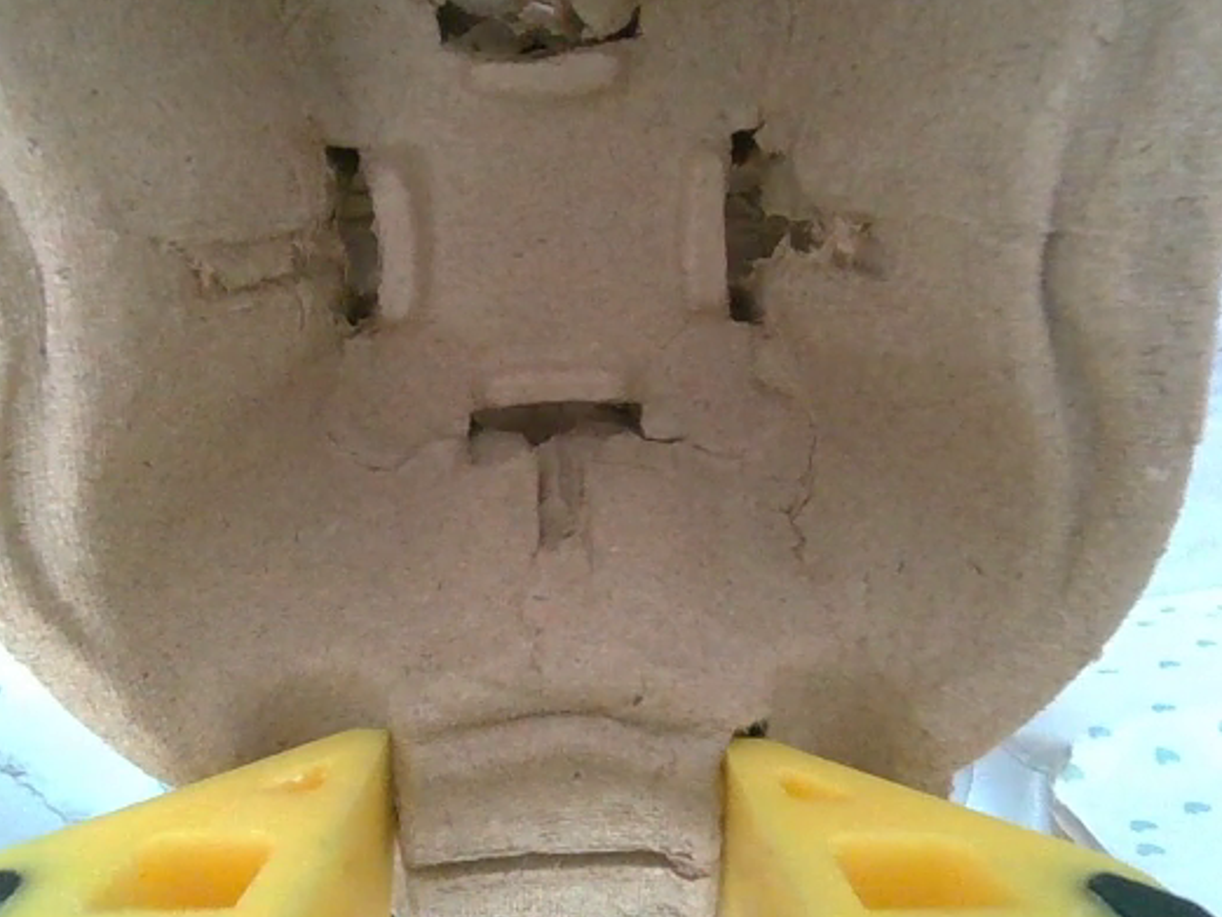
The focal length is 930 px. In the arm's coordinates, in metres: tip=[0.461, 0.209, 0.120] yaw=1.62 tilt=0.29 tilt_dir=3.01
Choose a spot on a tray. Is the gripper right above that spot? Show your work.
Tray: pixel (552, 324)
Where the gripper would land: (556, 781)
Offset right in the image: about 0.000 m
Offset up in the image: about 0.044 m
Image right, in the arm's axes = (cos(yaw), sin(yaw)) = (cos(1.62), sin(1.62)) = (-0.049, 0.999)
Image up, in the arm's axes = (-sin(yaw), cos(yaw)) = (-0.999, -0.049)
Move = offset right * image right + offset up * image up = 0.000 * (-0.049, 0.999) + 0.044 * (-0.999, -0.049) = (-0.044, -0.002) m
Goal = tip + move = (0.461, 0.209) + (-0.044, -0.002) = (0.417, 0.207) m
Length of the move = sqrt((-0.044)^2 + (-0.002)^2) = 0.044 m
Lined up (within 0.02 m)? 0.044 >= 0.02, so no
